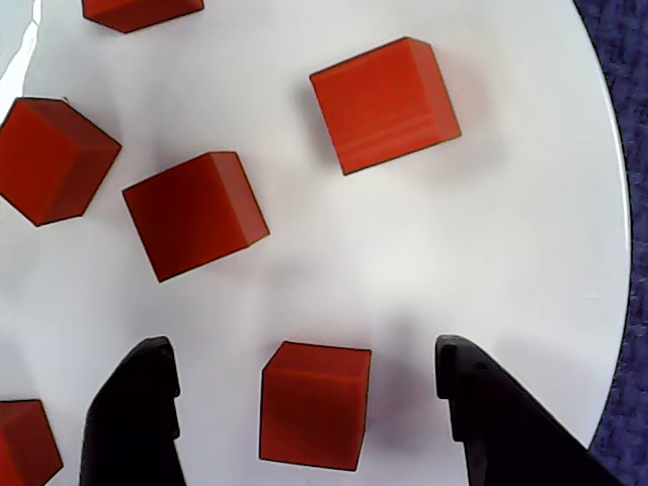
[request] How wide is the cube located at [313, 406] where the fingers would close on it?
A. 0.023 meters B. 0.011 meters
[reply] A.
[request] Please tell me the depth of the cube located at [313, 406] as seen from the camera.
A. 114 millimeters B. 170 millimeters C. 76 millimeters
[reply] A.
